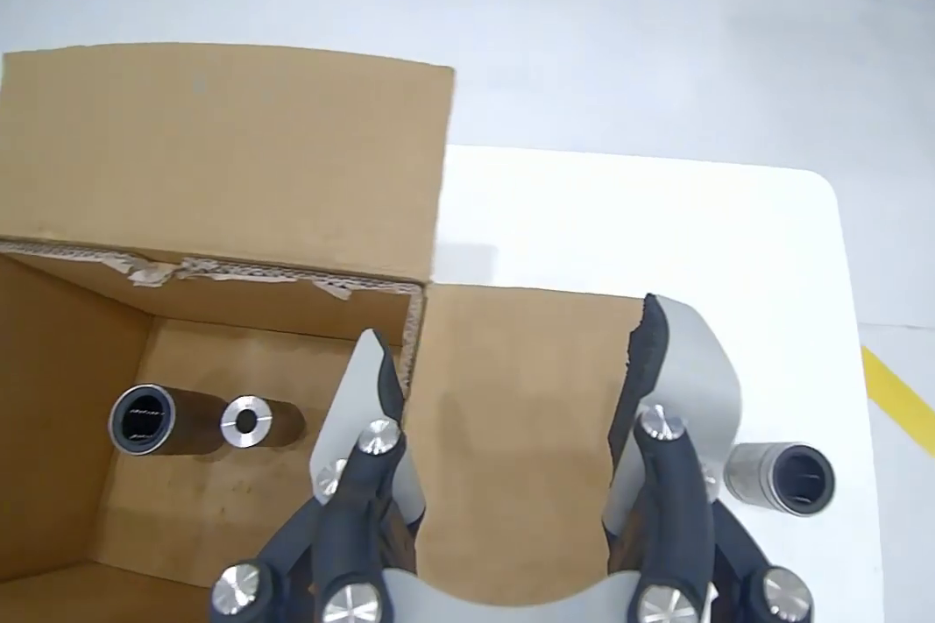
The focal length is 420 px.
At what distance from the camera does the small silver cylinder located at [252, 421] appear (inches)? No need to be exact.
12 in
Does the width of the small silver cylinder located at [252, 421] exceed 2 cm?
Yes
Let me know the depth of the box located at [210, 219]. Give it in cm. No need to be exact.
22 cm
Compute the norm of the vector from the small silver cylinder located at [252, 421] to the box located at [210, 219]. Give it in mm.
165 mm
